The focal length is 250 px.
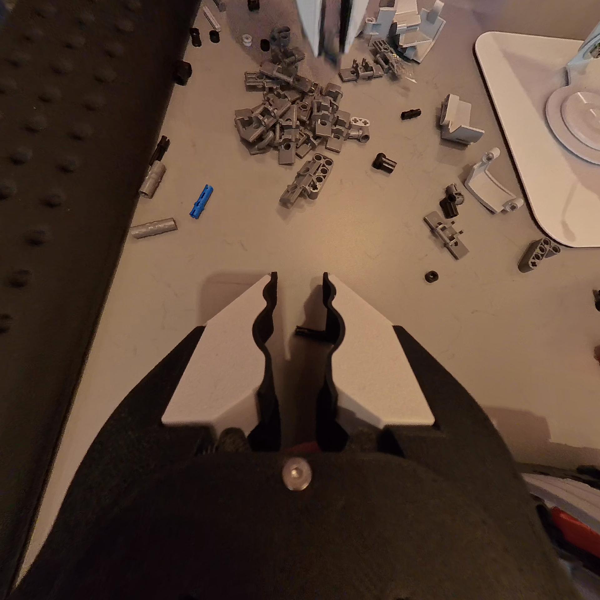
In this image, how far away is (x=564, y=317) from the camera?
0.176m

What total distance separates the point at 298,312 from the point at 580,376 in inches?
7.51

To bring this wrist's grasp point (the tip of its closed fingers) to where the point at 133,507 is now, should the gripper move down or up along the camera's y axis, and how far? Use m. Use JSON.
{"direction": "down", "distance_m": 0.052}

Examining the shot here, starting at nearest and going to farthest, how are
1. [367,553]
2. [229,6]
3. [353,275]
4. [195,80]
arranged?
[367,553] → [353,275] → [195,80] → [229,6]

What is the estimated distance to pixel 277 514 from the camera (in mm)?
44

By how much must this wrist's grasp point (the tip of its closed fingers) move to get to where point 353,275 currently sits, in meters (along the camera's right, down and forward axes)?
(0.034, -0.001, 0.012)

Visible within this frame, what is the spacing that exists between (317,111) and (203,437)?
21.1 centimetres

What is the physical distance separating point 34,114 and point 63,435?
17.3cm

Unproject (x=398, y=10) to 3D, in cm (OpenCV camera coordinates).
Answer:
(8.5, -25.0, 21.8)

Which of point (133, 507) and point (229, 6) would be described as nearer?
point (133, 507)

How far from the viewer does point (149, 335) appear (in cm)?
13.9

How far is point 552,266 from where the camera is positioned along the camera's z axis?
18.6 cm

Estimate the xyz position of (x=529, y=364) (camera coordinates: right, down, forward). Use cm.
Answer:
(14.9, 4.2, 16.3)

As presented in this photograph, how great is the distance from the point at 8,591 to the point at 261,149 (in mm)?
255

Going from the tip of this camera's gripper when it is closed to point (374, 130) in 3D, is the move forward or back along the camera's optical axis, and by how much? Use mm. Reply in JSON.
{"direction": "forward", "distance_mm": 46}

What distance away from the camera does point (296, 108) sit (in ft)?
0.552

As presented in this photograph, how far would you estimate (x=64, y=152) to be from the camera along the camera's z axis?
0.137 metres

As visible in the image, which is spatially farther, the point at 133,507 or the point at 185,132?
the point at 185,132

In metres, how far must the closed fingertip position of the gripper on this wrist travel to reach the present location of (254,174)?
0.082

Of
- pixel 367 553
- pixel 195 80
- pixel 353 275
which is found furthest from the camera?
pixel 195 80

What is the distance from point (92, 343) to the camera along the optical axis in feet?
0.443

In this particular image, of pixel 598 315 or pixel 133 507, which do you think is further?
pixel 598 315

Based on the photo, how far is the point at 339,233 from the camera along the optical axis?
17.1 cm

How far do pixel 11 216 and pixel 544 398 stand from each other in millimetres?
316

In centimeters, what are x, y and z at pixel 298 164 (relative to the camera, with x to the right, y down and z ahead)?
(-0.1, -9.7, 18.1)

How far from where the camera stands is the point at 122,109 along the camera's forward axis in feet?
0.493

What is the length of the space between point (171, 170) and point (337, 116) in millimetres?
127
